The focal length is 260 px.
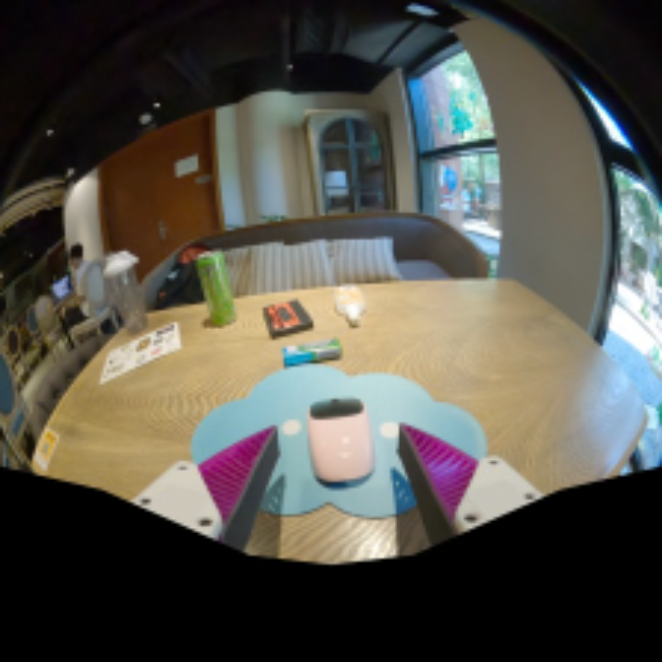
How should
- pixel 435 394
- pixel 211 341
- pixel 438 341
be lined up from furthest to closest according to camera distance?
1. pixel 211 341
2. pixel 438 341
3. pixel 435 394

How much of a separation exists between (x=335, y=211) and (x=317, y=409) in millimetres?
2463

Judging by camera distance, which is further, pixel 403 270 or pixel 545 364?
pixel 403 270

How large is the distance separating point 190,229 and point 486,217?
3044 millimetres

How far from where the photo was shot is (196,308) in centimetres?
61.3

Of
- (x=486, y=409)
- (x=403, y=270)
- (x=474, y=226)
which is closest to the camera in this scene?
(x=486, y=409)

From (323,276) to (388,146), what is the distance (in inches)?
79.18

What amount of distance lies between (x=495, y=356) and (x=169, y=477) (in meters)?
0.407

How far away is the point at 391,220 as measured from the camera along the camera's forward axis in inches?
54.13

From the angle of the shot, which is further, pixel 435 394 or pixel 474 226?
pixel 474 226

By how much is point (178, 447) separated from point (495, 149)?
1.892m

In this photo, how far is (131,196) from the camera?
218.1 centimetres

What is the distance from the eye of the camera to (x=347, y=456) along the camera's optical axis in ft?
0.651

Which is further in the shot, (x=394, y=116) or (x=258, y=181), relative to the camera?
(x=258, y=181)

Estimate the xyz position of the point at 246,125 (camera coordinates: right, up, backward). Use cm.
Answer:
(-95.4, 230.4, -208.2)

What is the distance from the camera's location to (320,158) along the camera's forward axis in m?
2.132

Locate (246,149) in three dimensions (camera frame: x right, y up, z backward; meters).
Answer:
(-0.942, 2.013, -2.230)

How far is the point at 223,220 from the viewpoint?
256.0cm

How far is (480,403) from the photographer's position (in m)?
0.263

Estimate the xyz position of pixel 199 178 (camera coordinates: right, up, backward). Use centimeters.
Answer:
(-156.2, 179.3, -236.5)

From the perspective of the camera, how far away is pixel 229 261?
1.385 meters

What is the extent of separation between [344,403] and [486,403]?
0.173m

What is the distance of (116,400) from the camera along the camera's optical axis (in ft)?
1.003
